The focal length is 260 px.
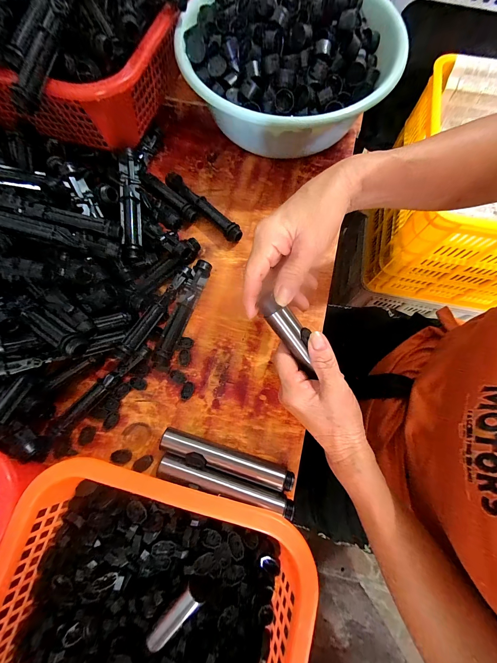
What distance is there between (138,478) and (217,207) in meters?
0.361

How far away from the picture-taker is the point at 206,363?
336 millimetres

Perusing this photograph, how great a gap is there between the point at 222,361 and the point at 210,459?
0.113m

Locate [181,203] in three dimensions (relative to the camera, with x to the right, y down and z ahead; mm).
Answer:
(-95, -181, 374)

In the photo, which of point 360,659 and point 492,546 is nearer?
point 492,546

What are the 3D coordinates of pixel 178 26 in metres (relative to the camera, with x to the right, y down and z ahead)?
(-0.093, -0.405, 0.349)

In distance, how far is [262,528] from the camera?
8.27 inches

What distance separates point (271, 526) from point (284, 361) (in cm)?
13.9

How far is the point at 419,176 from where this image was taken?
233mm

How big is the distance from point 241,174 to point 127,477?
0.424 m

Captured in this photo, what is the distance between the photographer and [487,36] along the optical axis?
601 millimetres

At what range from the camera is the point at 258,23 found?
1.099ft

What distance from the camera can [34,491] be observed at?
215 millimetres

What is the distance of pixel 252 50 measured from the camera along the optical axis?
1.086ft

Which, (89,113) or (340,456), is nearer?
(340,456)

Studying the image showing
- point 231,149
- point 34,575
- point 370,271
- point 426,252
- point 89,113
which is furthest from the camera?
point 370,271

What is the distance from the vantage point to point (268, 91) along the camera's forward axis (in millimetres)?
338

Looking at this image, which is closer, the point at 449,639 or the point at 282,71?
the point at 449,639

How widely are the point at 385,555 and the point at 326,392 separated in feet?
0.469

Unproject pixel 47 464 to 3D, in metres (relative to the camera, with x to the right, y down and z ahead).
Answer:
(-0.234, 0.155, 0.307)

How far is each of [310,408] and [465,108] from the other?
776 millimetres

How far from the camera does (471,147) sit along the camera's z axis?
0.223 meters

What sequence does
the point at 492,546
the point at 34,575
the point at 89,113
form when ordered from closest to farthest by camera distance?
the point at 492,546
the point at 34,575
the point at 89,113
